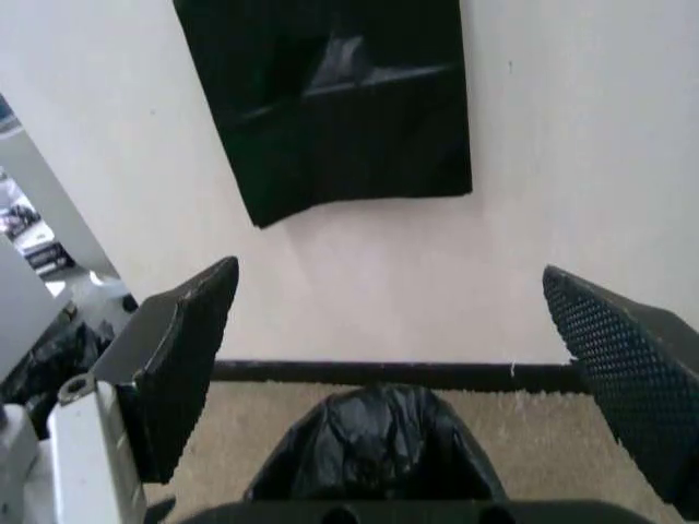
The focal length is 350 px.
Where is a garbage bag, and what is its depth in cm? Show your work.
Location: (335, 97)
Endpoints: (212, 114), (464, 94)
Size in pixels = √((464 − 212)² + (114 − 94)²) = 253 px
Actual size ≈ 30.2 cm
Depth = focal length × actual size ÷ size in pixels = 350 × 30.2 ÷ 253 = 41.8 cm
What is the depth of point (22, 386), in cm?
85.3
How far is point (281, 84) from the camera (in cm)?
42.1
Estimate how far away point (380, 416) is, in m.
0.38
